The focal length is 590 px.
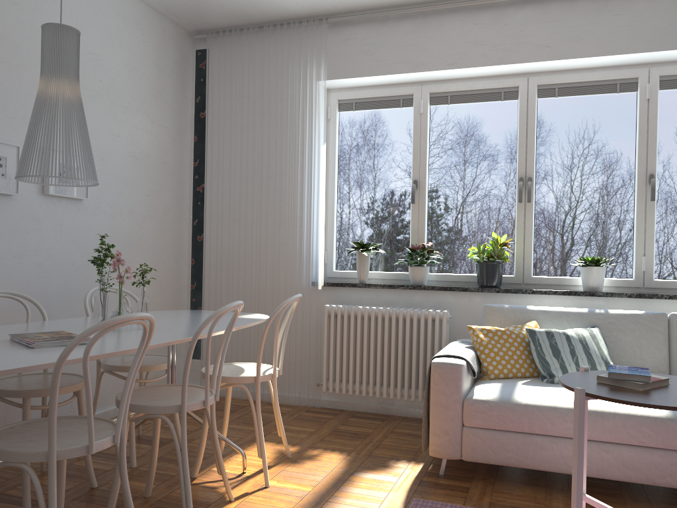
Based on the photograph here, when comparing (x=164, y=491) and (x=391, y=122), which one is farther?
(x=391, y=122)

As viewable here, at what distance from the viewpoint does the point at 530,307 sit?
11.8 ft

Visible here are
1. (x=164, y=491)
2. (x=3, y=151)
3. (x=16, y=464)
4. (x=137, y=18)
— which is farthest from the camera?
(x=137, y=18)

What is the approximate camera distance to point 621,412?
107 inches

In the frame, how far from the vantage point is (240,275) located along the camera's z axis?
454 centimetres

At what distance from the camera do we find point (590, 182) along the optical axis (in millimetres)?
4020

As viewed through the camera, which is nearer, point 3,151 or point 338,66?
point 3,151

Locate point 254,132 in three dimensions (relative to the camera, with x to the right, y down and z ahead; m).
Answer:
(-0.64, -1.01, 4.49)

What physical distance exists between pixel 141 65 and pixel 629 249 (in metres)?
3.62

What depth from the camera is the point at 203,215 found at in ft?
15.6

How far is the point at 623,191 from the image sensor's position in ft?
13.0

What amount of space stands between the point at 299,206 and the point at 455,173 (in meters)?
1.18

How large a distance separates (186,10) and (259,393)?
2970 mm

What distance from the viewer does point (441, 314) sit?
3.92m

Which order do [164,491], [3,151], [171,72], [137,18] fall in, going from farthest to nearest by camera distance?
1. [171,72]
2. [137,18]
3. [3,151]
4. [164,491]

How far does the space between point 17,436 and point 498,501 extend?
6.66 ft

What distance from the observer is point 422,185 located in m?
4.37

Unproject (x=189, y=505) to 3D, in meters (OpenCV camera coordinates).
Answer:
(-0.57, 0.93, 2.25)

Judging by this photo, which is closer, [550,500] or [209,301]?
[550,500]

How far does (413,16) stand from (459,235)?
5.23 feet

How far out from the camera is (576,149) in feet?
13.3

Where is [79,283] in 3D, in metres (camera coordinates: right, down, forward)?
(-1.63, 0.12, 3.68)

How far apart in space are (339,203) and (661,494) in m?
2.86
